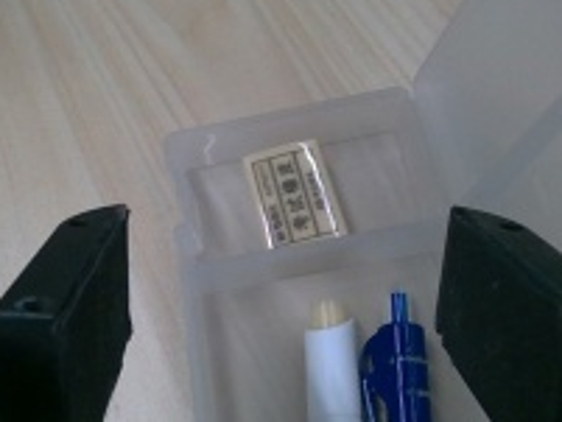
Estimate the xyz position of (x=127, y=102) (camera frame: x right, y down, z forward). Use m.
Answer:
(-0.053, -0.037, 0.204)

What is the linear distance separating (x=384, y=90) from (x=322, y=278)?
6.5 cm

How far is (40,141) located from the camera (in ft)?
0.652

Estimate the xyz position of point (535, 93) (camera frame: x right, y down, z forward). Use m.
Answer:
(0.053, -0.025, 0.132)

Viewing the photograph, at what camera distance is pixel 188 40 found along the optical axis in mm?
214

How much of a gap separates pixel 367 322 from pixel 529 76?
0.073 m

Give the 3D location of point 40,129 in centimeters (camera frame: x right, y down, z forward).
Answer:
(-8.2, -2.8, 20.1)

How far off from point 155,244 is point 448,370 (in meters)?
0.088

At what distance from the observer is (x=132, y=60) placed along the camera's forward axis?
212 mm

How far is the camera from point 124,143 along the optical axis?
0.644 ft

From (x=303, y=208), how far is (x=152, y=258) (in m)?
0.047

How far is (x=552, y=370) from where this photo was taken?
2.93 inches

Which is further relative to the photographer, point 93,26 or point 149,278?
point 93,26

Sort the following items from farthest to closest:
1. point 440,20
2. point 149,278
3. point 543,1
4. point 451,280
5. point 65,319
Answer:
point 440,20 → point 149,278 → point 543,1 → point 451,280 → point 65,319

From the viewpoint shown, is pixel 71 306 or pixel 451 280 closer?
pixel 71 306

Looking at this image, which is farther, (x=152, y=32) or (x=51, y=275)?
(x=152, y=32)

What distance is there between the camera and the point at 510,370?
0.274 feet

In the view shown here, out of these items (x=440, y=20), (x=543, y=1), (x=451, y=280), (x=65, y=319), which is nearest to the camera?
(x=65, y=319)

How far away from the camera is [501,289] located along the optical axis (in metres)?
0.085

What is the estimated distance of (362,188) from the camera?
184 millimetres

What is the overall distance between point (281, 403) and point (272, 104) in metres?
0.095

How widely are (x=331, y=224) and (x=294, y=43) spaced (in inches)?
2.79

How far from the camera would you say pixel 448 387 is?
158 mm
